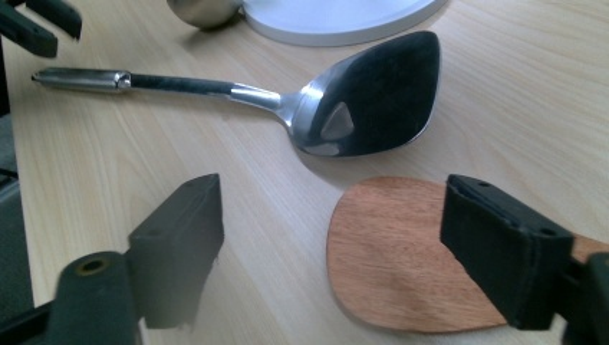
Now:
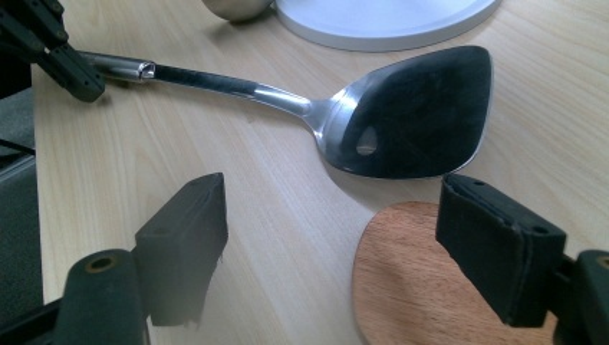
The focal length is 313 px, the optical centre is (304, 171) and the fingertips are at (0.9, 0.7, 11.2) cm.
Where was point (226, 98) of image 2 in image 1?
[201, 99]
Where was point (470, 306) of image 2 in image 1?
[435, 265]
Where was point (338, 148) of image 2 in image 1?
[307, 136]
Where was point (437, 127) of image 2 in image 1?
[395, 106]
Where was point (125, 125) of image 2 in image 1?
[105, 134]
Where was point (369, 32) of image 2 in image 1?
[333, 27]
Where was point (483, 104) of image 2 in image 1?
[433, 81]
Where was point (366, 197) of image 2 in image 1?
[337, 178]
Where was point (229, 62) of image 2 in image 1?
[202, 66]
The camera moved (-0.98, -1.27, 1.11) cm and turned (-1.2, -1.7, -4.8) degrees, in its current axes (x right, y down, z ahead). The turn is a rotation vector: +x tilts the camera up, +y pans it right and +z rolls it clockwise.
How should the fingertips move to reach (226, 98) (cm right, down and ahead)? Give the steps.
Same point in image 1: (201, 99)
Lens distortion: small
With the camera's turn undone = (201, 99) rotated by (1.2, 1.7, 4.8) degrees = (217, 85)
Shift in y = 85 − 98 = -13 px
Pixels from centre = 85 − 171 = -86 px
Depth = (focal length × move down − pixels from centre × move ahead) ÷ shift = (313 × (-1.27) − (-86) × 1.11) ÷ (-13) = (-397.51 − (-95.46)) ÷ (-13) = -302.05 ÷ (-13) = 23.2 cm
Right of the camera = (x − centre x) × depth ÷ focal length = (226 − 304) × 23.2 ÷ 313 = -5.8 cm
Down from the camera = (y − centre y) × depth ÷ focal length = (98 − 171) × 23.2 ÷ 313 = -5.4 cm
Offset = (right, down, depth) − fingertips = (-5.8, -5.4, 23.2) − (0.9, 0.7, 11.2) = (-6.7, -6.1, 12.0) cm
If I closed now, would that point be between the fingertips? no
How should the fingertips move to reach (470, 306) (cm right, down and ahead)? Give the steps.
Same point in image 1: (435, 265)
Lens distortion: small
With the camera's turn undone = (435, 265) rotated by (1.2, 1.7, 4.8) degrees = (437, 270)
Shift in y = 270 − 306 = -36 px
Pixels from centre = 270 − 171 = 99 px
Depth = (focal length × move down − pixels from centre × move ahead) ÷ shift = (313 × (-1.27) − 99 × 1.11) ÷ (-36) = (-397.51 − 109.89) ÷ (-36) = -507.4 ÷ (-36) = 14.1 cm
Right of the camera = (x − centre x) × depth ÷ focal length = (470 − 304) × 14.1 ÷ 313 = 7.5 cm
Down from the camera = (y − centre y) × depth ÷ focal length = (306 − 171) × 14.1 ÷ 313 = 6.1 cm
Offset = (right, down, depth) − fingertips = (7.5, 6.1, 14.1) − (0.9, 0.7, 11.2) = (6.6, 5.4, 2.9) cm
If I closed now, would that point be between the fingertips? no
